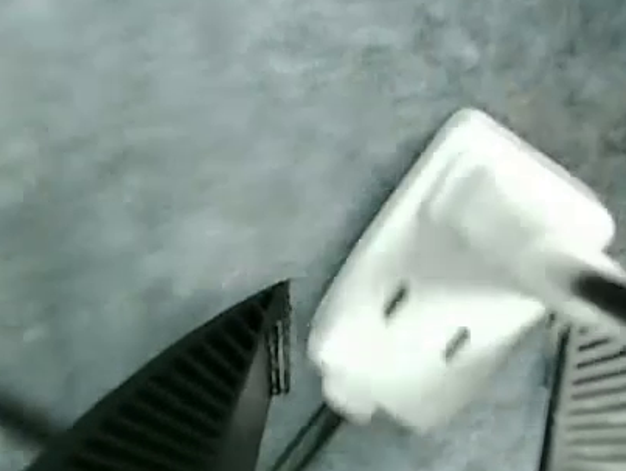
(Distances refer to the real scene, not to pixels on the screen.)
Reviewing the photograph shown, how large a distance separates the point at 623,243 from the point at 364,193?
5.0 centimetres

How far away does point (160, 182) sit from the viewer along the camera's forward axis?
124 mm

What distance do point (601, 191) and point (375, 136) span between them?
43mm

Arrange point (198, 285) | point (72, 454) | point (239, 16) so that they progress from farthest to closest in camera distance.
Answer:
point (198, 285) → point (239, 16) → point (72, 454)

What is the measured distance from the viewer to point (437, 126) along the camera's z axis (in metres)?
0.120

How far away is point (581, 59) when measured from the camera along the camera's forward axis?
0.115 meters

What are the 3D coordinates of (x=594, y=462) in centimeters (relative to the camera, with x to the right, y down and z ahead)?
(3.4, 2.7, 8.5)

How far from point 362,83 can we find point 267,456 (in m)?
0.085

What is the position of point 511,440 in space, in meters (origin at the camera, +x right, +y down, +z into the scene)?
(0.043, 0.044, 0.154)

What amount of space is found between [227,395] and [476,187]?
55mm

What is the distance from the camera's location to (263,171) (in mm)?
123

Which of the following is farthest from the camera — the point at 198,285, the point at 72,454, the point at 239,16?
the point at 198,285

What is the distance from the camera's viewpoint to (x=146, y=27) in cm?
11.1

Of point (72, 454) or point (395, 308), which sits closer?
point (72, 454)

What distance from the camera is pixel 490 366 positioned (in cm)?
14.3

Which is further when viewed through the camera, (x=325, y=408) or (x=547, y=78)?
(x=325, y=408)

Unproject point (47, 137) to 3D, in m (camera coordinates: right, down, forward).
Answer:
(-0.045, -0.017, 0.120)

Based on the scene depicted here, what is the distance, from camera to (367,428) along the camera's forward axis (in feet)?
0.498

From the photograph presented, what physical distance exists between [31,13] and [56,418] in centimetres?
8.3

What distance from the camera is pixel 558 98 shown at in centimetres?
11.8

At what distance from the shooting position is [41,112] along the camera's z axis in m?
0.118
